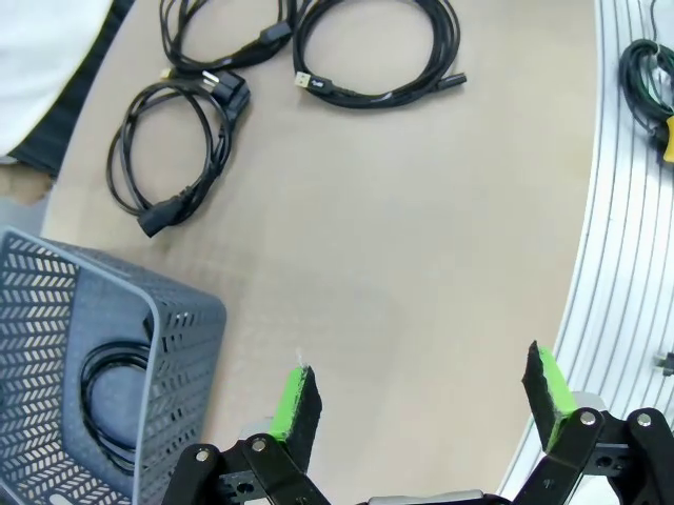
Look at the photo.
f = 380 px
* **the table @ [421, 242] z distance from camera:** 32.5 centimeters
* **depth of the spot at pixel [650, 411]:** 7.2 centimeters
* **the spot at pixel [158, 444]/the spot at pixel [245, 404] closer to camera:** the spot at pixel [158, 444]
